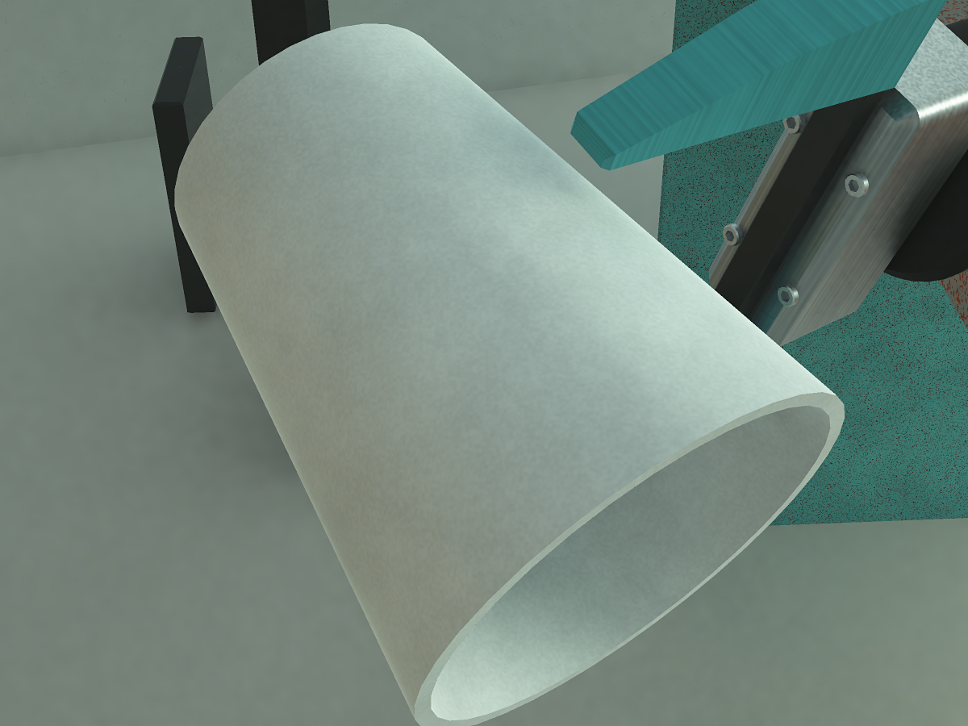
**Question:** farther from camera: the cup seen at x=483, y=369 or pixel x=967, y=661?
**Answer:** pixel x=967, y=661

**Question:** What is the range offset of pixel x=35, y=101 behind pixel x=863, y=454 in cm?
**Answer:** 86.0

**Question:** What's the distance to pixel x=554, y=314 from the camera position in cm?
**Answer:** 20.1

